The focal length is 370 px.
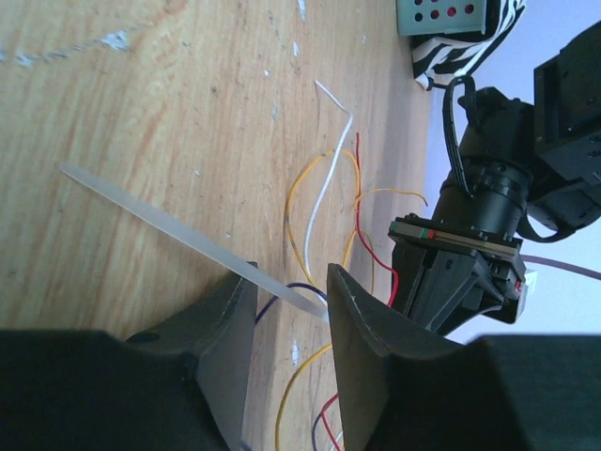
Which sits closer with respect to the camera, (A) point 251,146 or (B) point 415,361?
(B) point 415,361

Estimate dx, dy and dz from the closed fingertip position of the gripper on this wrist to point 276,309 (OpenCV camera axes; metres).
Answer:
(-0.007, 0.022, 0.032)

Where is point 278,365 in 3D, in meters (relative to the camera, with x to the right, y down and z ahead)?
(-0.012, 0.070, 0.187)

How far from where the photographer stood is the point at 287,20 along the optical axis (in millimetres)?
175

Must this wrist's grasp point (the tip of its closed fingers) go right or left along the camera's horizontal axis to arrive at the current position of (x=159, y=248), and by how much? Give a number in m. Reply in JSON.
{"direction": "left", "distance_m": 0.038}

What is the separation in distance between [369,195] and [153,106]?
9.34 inches

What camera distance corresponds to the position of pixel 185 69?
117mm

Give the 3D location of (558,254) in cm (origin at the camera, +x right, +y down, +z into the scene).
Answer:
(40.1, 4.1, 57.4)

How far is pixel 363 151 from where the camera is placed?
299 millimetres

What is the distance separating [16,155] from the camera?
0.076 meters

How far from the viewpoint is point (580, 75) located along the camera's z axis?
219mm

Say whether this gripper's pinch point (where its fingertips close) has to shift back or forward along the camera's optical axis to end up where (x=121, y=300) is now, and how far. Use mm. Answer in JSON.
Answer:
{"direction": "back", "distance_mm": 48}

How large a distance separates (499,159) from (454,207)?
44 millimetres

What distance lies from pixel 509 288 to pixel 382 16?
0.835ft

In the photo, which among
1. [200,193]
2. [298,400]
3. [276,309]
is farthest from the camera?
[298,400]

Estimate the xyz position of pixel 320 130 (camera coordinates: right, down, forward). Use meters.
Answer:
(0.011, -0.058, 0.218)

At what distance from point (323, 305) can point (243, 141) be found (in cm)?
12.5

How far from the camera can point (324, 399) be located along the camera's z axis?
0.819 feet

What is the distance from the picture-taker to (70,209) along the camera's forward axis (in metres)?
0.086

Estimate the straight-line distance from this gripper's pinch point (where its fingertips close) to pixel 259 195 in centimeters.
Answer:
3.7

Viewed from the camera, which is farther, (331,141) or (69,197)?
(331,141)

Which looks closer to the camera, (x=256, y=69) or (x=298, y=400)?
(x=256, y=69)

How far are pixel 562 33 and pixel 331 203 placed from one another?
0.631 m

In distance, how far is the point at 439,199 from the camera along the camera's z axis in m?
0.279

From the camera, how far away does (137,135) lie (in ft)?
0.335

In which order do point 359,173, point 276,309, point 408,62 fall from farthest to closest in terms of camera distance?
point 408,62, point 359,173, point 276,309

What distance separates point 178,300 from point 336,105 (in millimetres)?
169
